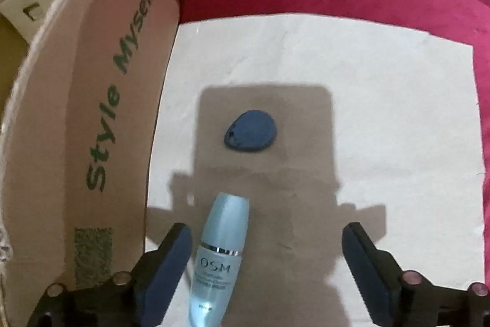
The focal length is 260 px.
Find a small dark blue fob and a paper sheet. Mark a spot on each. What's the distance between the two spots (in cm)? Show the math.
Small dark blue fob: at (251, 132), depth ≈ 16.3 cm
Paper sheet: at (390, 103), depth ≈ 17.2 cm
Gap in the image plane ≈ 10.4 cm
Depth gap = 17.2 - 16.3 = 0.9 cm
Distance = √(gap in the image plane² + depth gap²) = √(10.4² + 0.9²) = 10.4 cm
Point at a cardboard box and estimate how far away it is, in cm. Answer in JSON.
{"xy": [78, 128], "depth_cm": 8.3}
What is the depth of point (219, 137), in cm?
16.6
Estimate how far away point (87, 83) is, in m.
0.086
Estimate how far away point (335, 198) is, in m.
0.158
